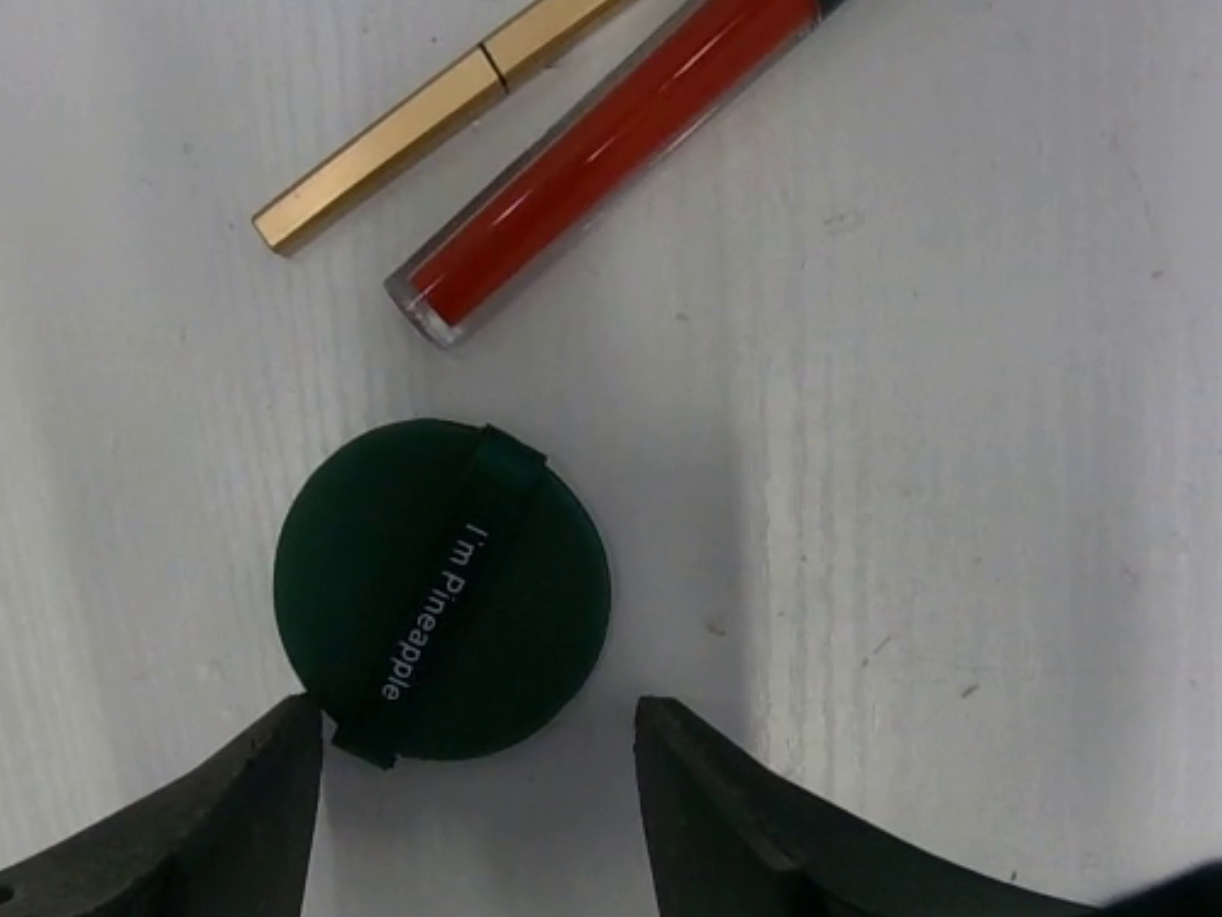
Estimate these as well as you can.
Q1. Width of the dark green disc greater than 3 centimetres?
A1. Yes

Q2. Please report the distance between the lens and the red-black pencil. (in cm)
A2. 12.6 centimetres

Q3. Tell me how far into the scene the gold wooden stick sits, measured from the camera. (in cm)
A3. 12.8 centimetres

